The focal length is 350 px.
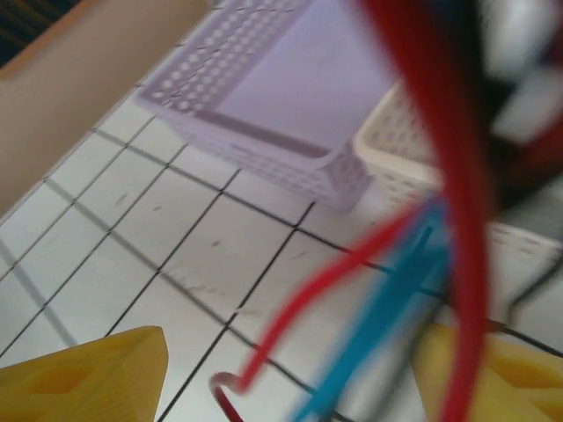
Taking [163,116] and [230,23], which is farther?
[230,23]

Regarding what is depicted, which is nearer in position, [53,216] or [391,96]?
[391,96]

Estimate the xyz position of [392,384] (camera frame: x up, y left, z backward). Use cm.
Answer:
(-10.7, -7.1, -21.8)

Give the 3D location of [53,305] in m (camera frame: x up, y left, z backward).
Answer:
(-0.095, 0.239, -0.360)

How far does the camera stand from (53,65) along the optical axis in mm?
530

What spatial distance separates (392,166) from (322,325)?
0.410 ft

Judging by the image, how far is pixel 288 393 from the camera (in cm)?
23.7

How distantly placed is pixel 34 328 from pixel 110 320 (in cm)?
9.8

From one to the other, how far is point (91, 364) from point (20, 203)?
1.769 feet

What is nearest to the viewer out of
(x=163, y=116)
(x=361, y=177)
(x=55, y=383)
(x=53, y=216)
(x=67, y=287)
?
(x=55, y=383)

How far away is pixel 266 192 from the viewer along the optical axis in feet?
1.115

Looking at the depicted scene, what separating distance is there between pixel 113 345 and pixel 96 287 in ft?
1.037

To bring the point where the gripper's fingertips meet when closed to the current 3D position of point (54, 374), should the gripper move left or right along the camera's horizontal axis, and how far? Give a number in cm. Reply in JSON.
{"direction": "left", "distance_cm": 4.9}

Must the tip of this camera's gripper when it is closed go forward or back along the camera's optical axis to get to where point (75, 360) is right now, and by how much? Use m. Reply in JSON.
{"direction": "back", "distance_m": 0.021}

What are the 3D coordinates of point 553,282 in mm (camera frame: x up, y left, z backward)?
(-43, -171, -216)

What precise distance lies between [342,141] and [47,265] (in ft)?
1.210

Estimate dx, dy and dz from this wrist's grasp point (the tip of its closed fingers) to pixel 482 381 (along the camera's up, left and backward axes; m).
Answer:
(0.004, -0.035, 0.030)

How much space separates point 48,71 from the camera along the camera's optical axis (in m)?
0.528

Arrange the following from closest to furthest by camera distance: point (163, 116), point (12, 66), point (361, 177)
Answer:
point (361, 177) < point (163, 116) < point (12, 66)

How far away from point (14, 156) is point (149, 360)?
23.43 inches

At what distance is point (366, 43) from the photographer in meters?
0.402

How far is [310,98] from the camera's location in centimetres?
38.8

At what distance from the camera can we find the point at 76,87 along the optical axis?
1.840 ft

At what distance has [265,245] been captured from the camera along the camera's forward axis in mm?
307

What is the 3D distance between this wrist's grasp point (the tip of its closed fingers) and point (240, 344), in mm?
190

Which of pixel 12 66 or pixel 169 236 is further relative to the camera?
pixel 12 66

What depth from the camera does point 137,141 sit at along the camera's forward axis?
46.7cm
